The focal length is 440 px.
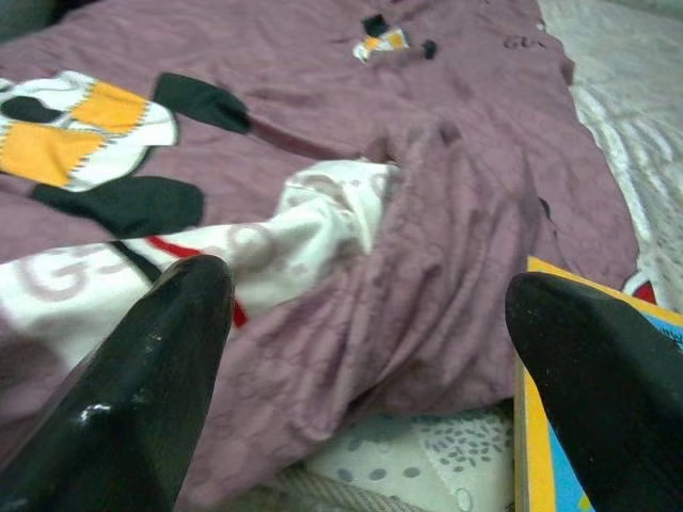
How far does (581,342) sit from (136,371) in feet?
0.231

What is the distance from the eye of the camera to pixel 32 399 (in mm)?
163

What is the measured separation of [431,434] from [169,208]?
21.0 cm

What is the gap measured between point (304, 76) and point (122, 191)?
25.8 centimetres

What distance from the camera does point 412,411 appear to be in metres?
0.209

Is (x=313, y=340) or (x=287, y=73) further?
(x=287, y=73)

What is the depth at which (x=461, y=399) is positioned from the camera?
0.229 metres

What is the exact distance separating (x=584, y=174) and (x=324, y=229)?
0.303 m

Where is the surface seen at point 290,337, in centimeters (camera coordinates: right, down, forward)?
(-2.2, 3.4, 17.8)

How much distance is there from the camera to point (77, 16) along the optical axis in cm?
50.1

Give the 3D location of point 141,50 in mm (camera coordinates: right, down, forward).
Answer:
(-217, -217, 462)

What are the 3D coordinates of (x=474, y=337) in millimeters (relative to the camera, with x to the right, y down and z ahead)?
(65, 42, 215)

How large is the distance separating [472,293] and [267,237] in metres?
0.101

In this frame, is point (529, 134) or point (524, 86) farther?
point (524, 86)

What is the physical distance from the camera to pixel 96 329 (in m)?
0.165

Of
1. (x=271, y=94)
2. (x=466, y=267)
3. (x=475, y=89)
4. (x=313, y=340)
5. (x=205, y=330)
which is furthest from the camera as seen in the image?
(x=475, y=89)

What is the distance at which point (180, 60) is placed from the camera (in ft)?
1.503

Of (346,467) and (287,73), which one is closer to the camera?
(346,467)

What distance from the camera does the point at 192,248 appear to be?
184mm

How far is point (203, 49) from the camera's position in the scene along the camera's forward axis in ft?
1.600

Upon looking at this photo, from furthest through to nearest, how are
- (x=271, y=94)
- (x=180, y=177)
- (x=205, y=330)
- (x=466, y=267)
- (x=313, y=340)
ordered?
(x=271, y=94) > (x=180, y=177) > (x=466, y=267) > (x=313, y=340) > (x=205, y=330)

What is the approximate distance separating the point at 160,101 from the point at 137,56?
0.109 meters

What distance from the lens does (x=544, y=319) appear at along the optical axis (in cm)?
8.6
